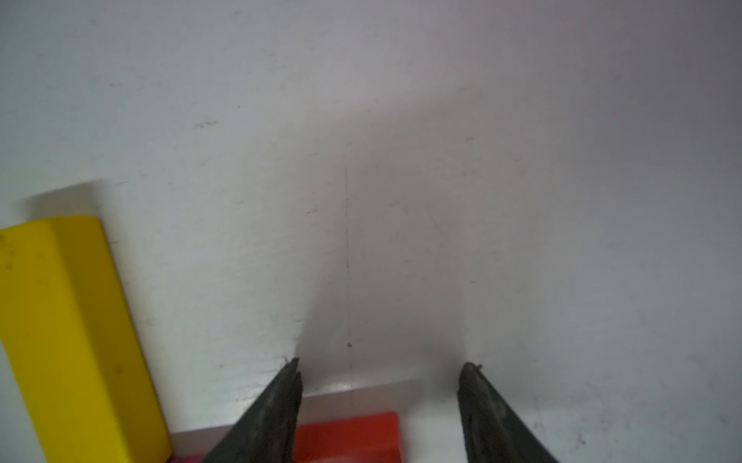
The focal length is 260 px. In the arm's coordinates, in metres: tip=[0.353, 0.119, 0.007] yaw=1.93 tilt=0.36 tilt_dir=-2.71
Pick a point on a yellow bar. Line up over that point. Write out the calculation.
Yellow bar: pixel (68, 336)
Going straight down, the gripper lands at: (383, 376)
Error right in the image: about -0.099 m
Error up in the image: about 0.020 m
Image right, in the arm's axes = (cos(yaw), sin(yaw)) = (cos(1.93), sin(1.93)) = (-0.352, 0.936)
Image up, in the arm's axes = (-sin(yaw), cos(yaw)) = (-0.936, -0.352)
Move = error right * image right + error up * image up = -0.099 * (-0.352, 0.936) + 0.020 * (-0.936, -0.352) = (0.016, -0.100) m
New position = tip + move = (0.353, 0.119) + (0.016, -0.100) = (0.369, 0.019) m
Distance to move = sqrt(0.016^2 + (-0.100)^2) = 0.101 m
Lined up to begin with (within 0.02 m)? 0.101 >= 0.02, so no
